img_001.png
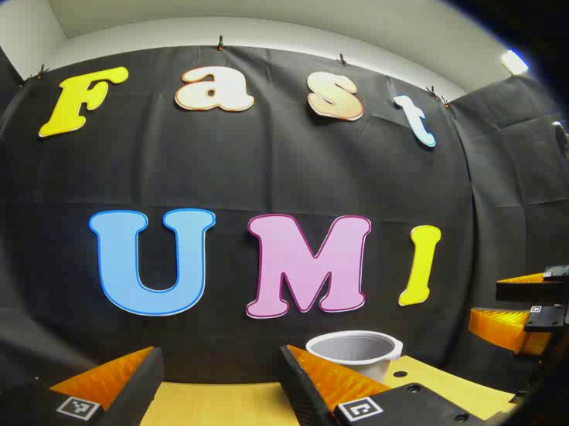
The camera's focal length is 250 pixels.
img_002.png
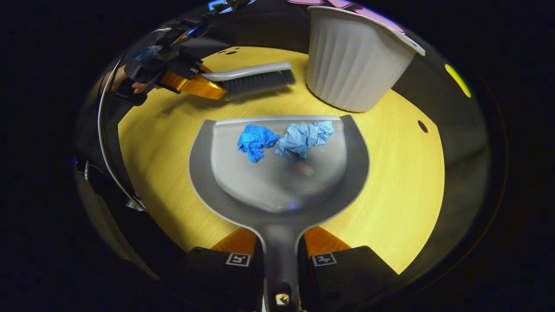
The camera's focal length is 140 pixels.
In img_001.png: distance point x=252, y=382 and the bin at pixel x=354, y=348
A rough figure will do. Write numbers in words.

fourteen inches

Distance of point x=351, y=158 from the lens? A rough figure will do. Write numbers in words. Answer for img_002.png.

six inches

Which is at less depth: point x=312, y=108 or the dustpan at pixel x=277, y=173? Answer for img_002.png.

the dustpan at pixel x=277, y=173

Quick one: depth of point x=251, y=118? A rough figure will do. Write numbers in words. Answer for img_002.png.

seven inches

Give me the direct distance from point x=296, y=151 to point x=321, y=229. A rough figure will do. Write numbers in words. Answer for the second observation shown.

four inches

